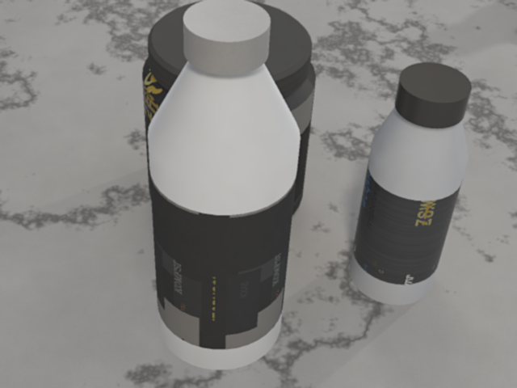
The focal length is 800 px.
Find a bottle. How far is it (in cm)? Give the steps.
Location: (411, 185)
Edge pixels: (367, 170), (457, 195)
Size in the image = √((457 - 367)² + (195 - 170)²) = 93 px
True size ≈ 4.1 cm
Distance = focal length · true size / size in the image = 800 · 4.1 / 93 = 35.3 cm
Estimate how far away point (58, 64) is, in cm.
54.0
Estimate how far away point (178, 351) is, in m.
0.362
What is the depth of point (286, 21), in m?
0.397
